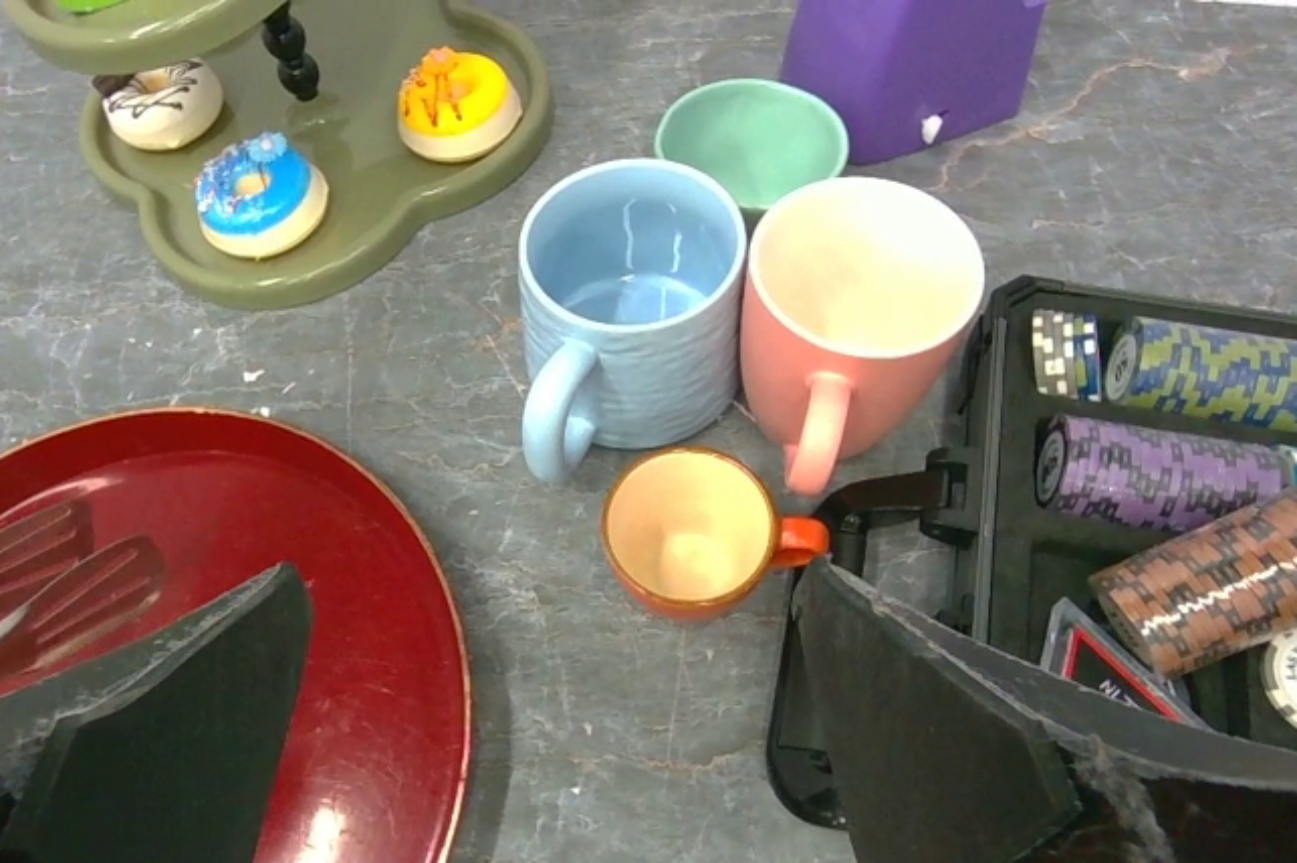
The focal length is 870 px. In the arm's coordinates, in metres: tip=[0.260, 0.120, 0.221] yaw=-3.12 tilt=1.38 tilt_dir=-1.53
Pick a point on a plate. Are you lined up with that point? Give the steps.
Plate: at (216, 482)
Where the gripper would land if it went straight down: (610, 787)
Offset right in the picture ≈ -0.181 m
Offset up in the picture ≈ 0.140 m
Picture right, in the arm's axes = (cos(yaw), sin(yaw)) = (cos(-3.12), sin(-3.12)) = (-1.000, -0.022)
Picture up, in the arm's axes = (-sin(yaw), cos(yaw)) = (0.022, -1.000)
Move = offset right × picture right + offset up × picture up = -0.181 × (-1.000, -0.022) + 0.140 × (0.022, -1.000) = (0.184, -0.136) m
Goal = tip + move = (0.260, 0.120) + (0.184, -0.136) = (0.444, -0.016) m
Distance to move = √(0.184² + (-0.136)²) = 0.229 m
Lined up (within 0.02 m)? 0.229 ≥ 0.02, so no
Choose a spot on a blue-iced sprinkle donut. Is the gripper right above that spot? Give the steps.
Blue-iced sprinkle donut: at (259, 182)
Where the gripper would land if it went straight down: (610, 787)
Offset right in the picture ≈ -0.174 m
Offset up in the picture ≈ 0.302 m
Picture right, in the arm's axes = (cos(yaw), sin(yaw)) = (cos(-3.12), sin(-3.12)) = (-1.000, -0.022)
Picture up, in the arm's axes = (-sin(yaw), cos(yaw)) = (0.022, -1.000)
Move = offset right × picture right + offset up × picture up = -0.174 × (-1.000, -0.022) + 0.302 × (0.022, -1.000) = (0.181, -0.298) m
Goal = tip + move = (0.260, 0.120) + (0.181, -0.298) = (0.441, -0.178) m
Distance to move = √(0.181² + (-0.298)²) = 0.349 m
Lined up (within 0.02 m)? 0.349 ≥ 0.02, so no
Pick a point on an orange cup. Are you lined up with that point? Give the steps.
Orange cup: at (698, 535)
Where the gripper would land if it went straight down: (610, 787)
Offset right in the picture ≈ 0.038 m
Offset up in the picture ≈ 0.080 m
Picture right, in the arm's axes = (cos(yaw), sin(yaw)) = (cos(-3.12), sin(-3.12)) = (-1.000, -0.022)
Picture up, in the arm's axes = (-sin(yaw), cos(yaw)) = (0.022, -1.000)
Move = offset right × picture right + offset up × picture up = 0.038 × (-1.000, -0.022) + 0.080 × (0.022, -1.000) = (-0.036, -0.081) m
Goal = tip + move = (0.260, 0.120) + (-0.036, -0.081) = (0.224, 0.039) m
Distance to move = √((-0.036)² + (-0.081)²) = 0.089 m
Lined up (within 0.02 m)? 0.089 ≥ 0.02, so no
